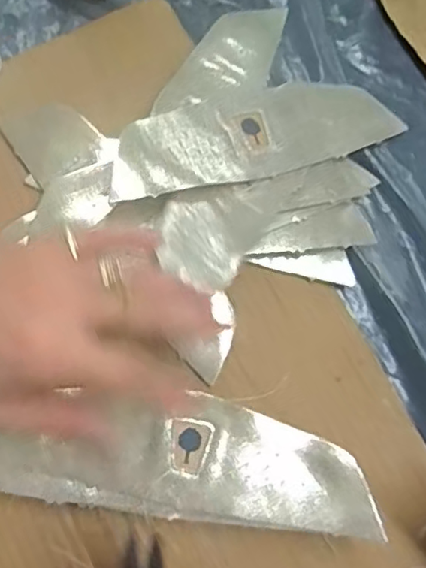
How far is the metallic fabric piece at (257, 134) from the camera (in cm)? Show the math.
Edges: (111, 183), (407, 127)
True size ≈ 17.0 cm
Apparent size = √((407 - 111)² + (183 - 127)²) = 301 px
Focal length ≈ 590 px
Depth = focal length · true size / apparent size = 590 · 17.0 / 301 = 33.3 cm
